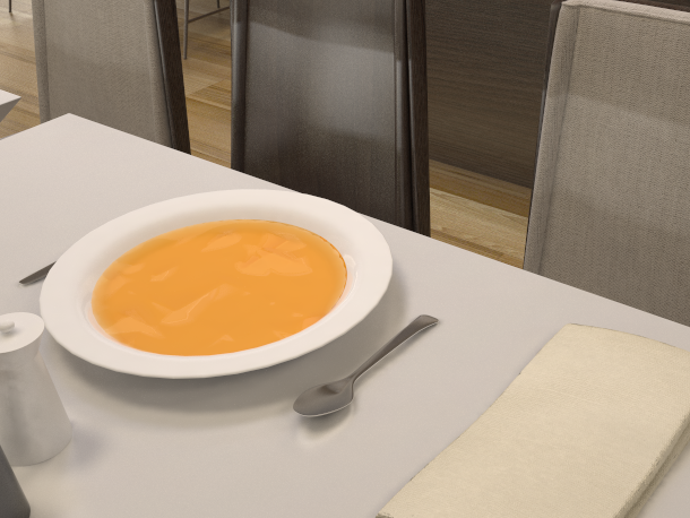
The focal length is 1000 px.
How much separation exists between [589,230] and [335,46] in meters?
0.48

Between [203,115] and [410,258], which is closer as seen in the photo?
[410,258]

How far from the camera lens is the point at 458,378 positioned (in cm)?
84

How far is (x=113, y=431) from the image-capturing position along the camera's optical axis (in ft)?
2.65

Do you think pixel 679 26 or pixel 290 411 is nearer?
pixel 290 411

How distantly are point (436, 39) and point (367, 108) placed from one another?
50.1 inches

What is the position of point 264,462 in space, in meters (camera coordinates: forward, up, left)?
(0.77, -0.15, 0.06)

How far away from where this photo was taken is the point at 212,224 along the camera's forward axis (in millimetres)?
1045

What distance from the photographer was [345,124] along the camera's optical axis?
156cm

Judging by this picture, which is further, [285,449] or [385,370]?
[385,370]

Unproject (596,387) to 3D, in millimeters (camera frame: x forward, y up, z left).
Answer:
(788, -100, -197)

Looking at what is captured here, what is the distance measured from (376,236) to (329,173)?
0.65 m

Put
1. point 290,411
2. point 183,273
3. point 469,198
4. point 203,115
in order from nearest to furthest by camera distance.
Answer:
point 290,411
point 183,273
point 469,198
point 203,115

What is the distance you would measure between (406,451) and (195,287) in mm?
280

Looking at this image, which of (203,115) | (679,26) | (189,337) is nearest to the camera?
(189,337)

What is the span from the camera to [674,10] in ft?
3.89

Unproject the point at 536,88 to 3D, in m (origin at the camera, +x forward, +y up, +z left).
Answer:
(2.58, 0.45, -0.50)

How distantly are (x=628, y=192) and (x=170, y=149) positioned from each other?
586 millimetres

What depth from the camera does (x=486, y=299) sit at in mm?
934

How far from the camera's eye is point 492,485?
705 millimetres

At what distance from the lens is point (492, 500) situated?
69 cm

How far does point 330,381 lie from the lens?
2.77 feet

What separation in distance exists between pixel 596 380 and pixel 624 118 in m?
0.55
